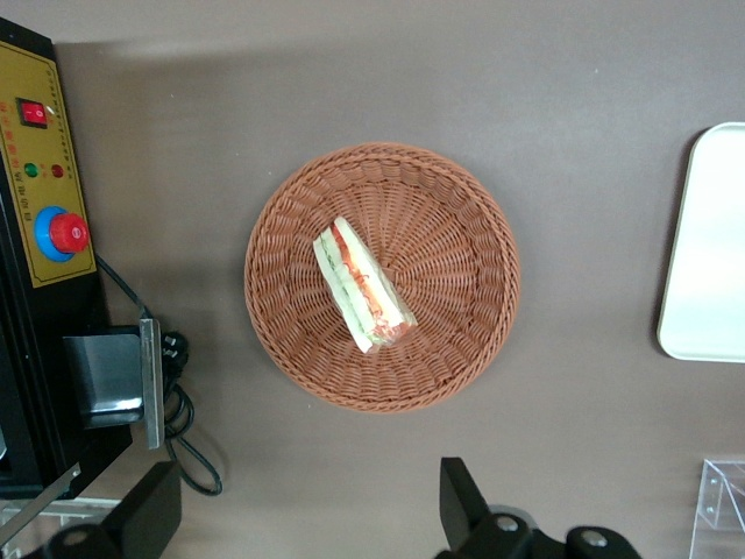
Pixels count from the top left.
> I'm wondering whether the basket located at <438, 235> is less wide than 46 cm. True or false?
True
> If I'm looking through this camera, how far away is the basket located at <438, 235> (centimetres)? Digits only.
51.0
